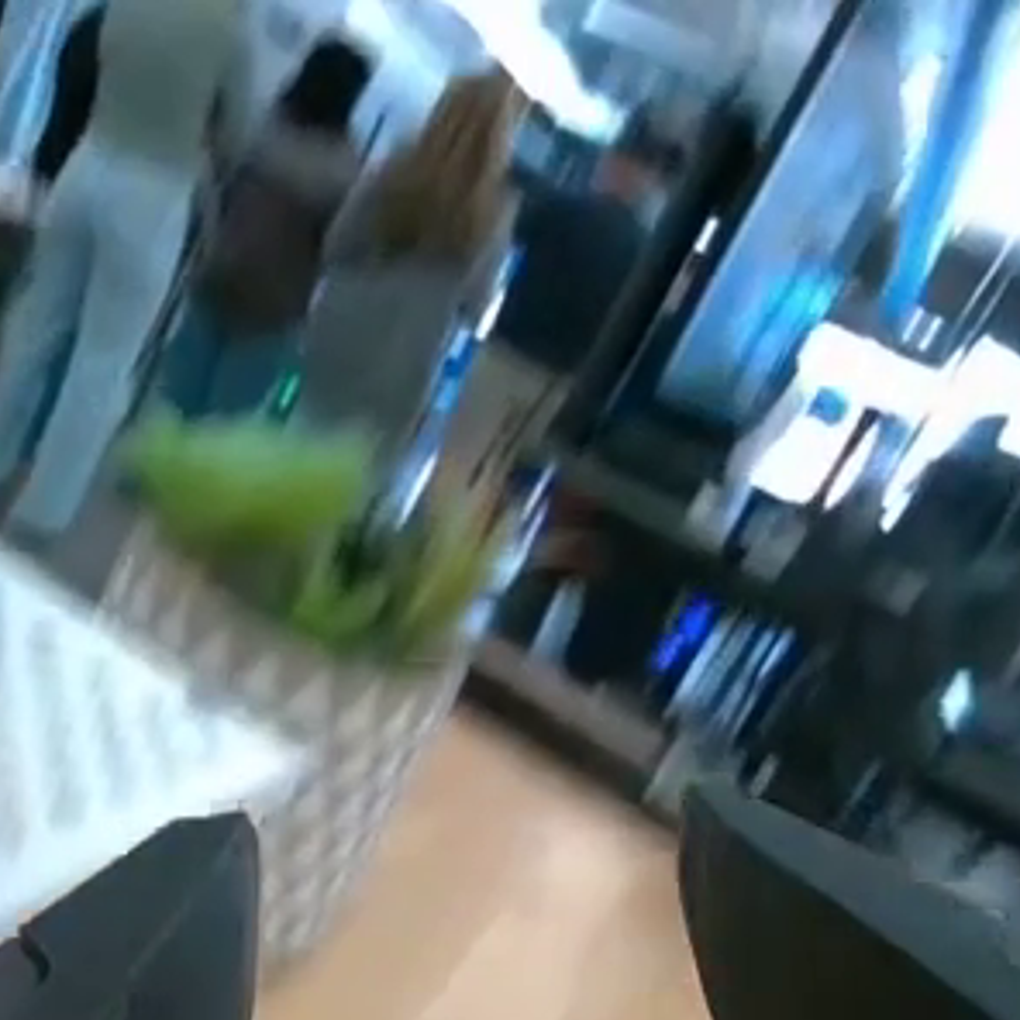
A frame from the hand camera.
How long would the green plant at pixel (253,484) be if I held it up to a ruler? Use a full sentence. Tip to tip, the green plant at pixel (253,484) measures about 5.3 inches.
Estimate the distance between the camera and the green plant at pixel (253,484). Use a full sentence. The green plant at pixel (253,484) is at a depth of 15.2 inches.
